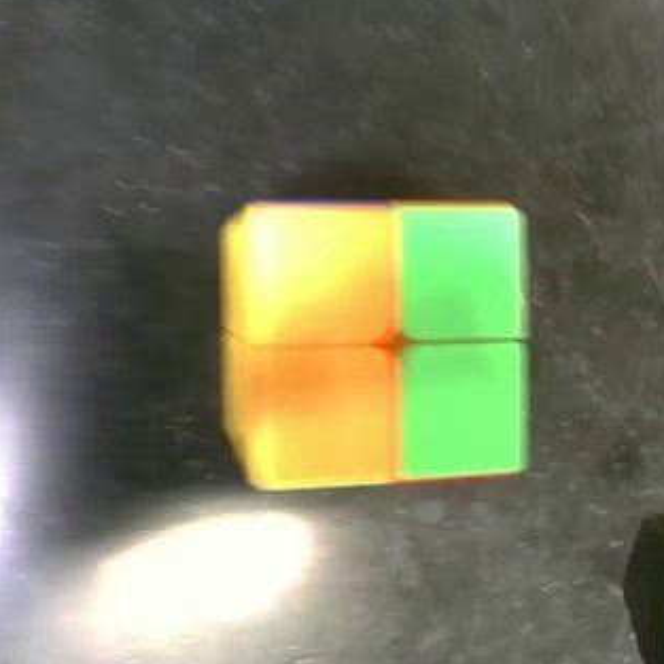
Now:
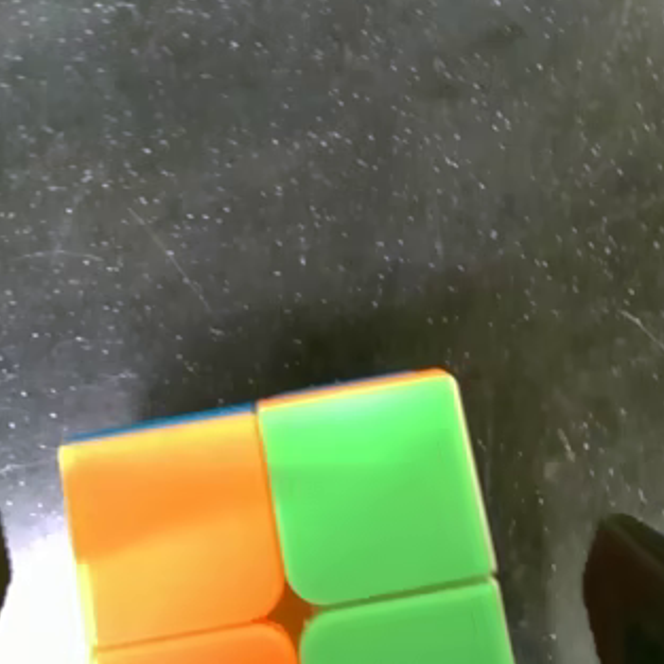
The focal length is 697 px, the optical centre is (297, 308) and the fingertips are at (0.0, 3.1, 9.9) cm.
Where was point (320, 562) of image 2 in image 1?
[422, 313]
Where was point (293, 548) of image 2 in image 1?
[406, 301]
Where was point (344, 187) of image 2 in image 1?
[405, 75]
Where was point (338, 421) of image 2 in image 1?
[447, 224]
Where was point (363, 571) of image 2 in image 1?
[448, 323]
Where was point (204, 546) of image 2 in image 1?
[346, 290]
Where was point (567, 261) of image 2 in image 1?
[549, 168]
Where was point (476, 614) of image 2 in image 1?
[511, 361]
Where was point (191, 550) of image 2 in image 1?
[337, 291]
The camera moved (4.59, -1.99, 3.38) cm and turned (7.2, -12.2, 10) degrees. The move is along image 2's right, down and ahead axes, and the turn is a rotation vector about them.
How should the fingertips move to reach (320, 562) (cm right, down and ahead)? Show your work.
In image 1: (422, 313)
Lens distortion: small
Corrected for the turn = (422, 313) rotated by (-7.2, 12.2, -10) degrees = (592, 367)
Parallax in x = 592 - 320 = 272 px
Pixels from centre = 592 - 297 = 295 px
Depth = (focal length * move right - pixels from centre * move ahead) / parallax = (697 * 4.59 - 295 * 3.38) / 272 = (3199.23 - 997.1) / 272 = 2202.13 / 272 = 8.1 cm
Right of the camera = (x - centre x) * depth / focal length = (320 - 297) * 8.1 / 697 = 0.3 cm
Down from the camera = (y - centre y) * depth / focal length = (562 - 308) * 8.1 / 697 = 3.0 cm
From the fingertips = (right, down, depth) - fingertips = (0.3, 3.0, 8.1) - (0.0, 3.1, 9.9) = (0.3, -0.1, -1.8) cm
Between the fingers? yes
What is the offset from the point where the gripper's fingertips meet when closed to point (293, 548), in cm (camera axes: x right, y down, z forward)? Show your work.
In image 1: (406, 301)
Lens distortion: small
Corrected for the turn = (406, 301) rotated by (-7.2, 12.2, -10) degrees = (571, 357)
Parallax in x = 571 - 293 = 278 px
Pixels from centre = 571 - 297 = 274 px
Depth = (focal length * move right - pixels from centre * move ahead) / parallax = (697 * 4.59 - 274 * 3.38) / 278 = (3199.23 - 926.12) / 278 = 2273.11 / 278 = 8.2 cm
Right of the camera = (x - centre x) * depth / focal length = (293 - 297) * 8.2 / 697 = 0.0 cm
Down from the camera = (y - centre y) * depth / focal length = (548 - 308) * 8.2 / 697 = 2.8 cm
From the fingertips = (right, down, depth) - fingertips = (0.0, 2.8, 8.2) - (0.0, 3.1, 9.9) = (0.0, -0.3, -1.7) cm
Between the fingers? maybe
